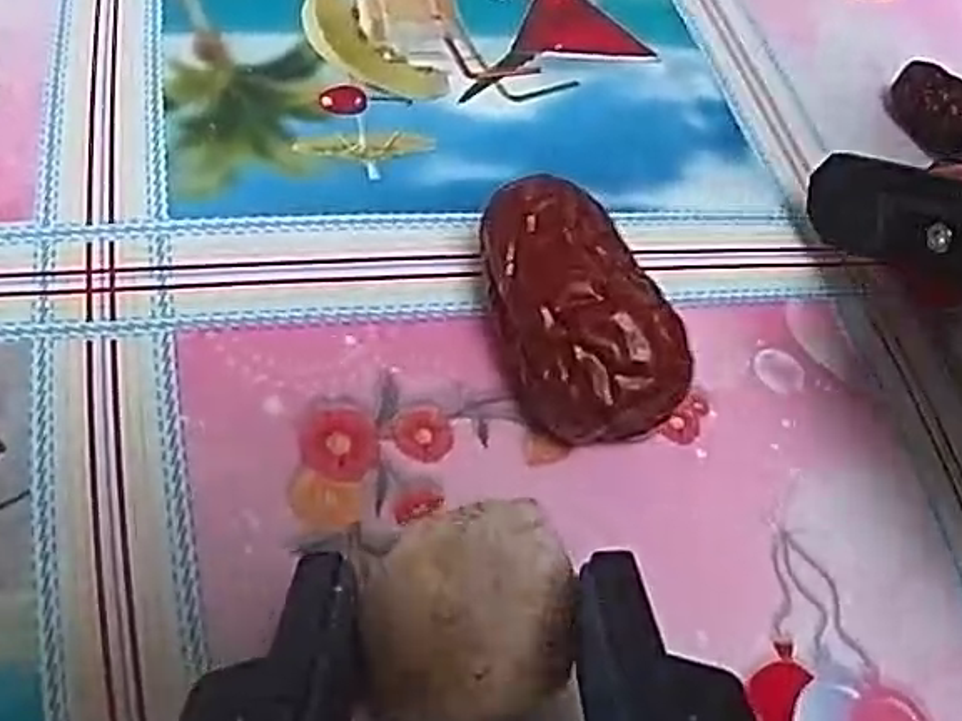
Operator: When the red date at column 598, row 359 is moved to the dark round fruit at column 932, row 104, does it go right or left in the photo?
Robot: right
Operator: to bring the red date to the dark round fruit at column 932, row 104, closer to camera or farther from camera?
Robot: farther
Operator: In the robot's view, is the red date narrower than 0.5 inches? Reply YES or NO.
Robot: NO
Operator: Measured from the red date, is the dark round fruit at column 932, row 104 up or down in the camera frame?
Robot: up
